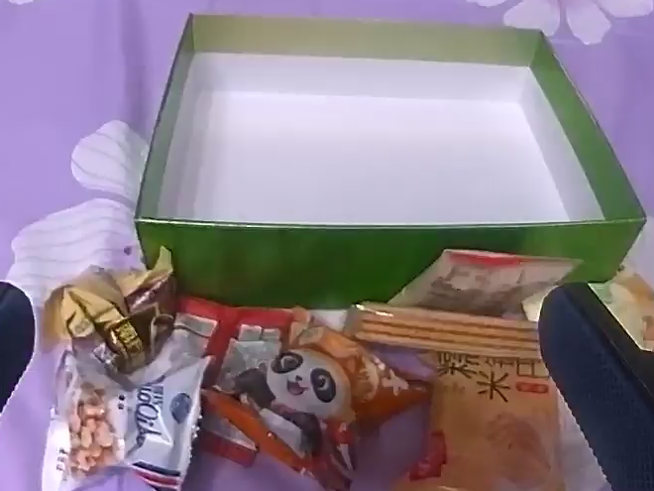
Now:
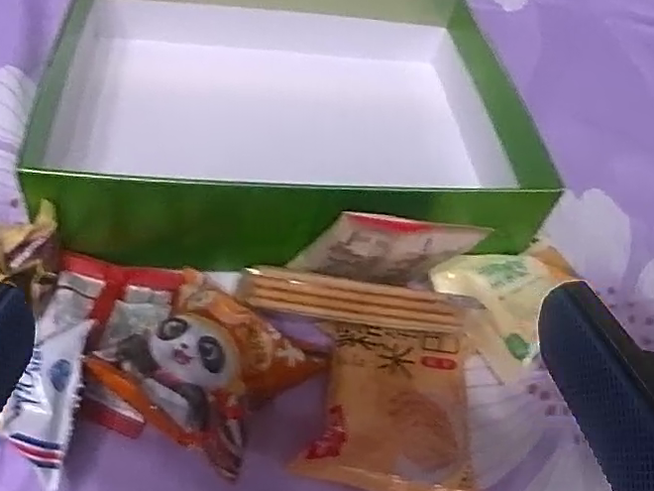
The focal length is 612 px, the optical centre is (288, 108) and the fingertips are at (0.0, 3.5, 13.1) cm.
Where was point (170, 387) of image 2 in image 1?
[285, 416]
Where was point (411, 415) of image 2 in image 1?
[507, 437]
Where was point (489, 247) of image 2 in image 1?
[577, 277]
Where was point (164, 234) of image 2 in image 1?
[277, 276]
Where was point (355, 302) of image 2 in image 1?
[455, 333]
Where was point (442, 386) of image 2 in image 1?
[535, 409]
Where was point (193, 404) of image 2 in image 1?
[306, 431]
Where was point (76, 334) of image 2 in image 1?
[195, 370]
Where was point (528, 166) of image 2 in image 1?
[612, 197]
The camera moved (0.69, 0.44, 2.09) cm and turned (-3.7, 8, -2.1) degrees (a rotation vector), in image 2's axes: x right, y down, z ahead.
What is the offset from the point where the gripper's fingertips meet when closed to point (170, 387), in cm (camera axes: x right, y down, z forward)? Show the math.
In image 1: (285, 416)
Lens distortion: too large to triangulate
Depth: about 21.1 cm
Right of the camera: about -4.4 cm
Down from the camera: about 10.5 cm
From the fingertips = (right, down, depth) - fingertips = (-4.4, 10.5, 21.1) - (0.0, 3.5, 13.1) = (-4.4, 7.0, 8.0) cm
Would closing now pinch that exact spot? no
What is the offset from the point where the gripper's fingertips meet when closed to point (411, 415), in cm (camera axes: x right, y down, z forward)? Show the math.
In image 1: (507, 437)
Lens distortion: too large to triangulate
Depth: about 22.7 cm
Right of the camera: about 5.1 cm
Down from the camera: about 12.6 cm
From the fingertips = (right, down, depth) - fingertips = (5.1, 12.6, 22.7) - (0.0, 3.5, 13.1) = (5.1, 9.1, 9.6) cm
Would closing now pinch that exact spot? no
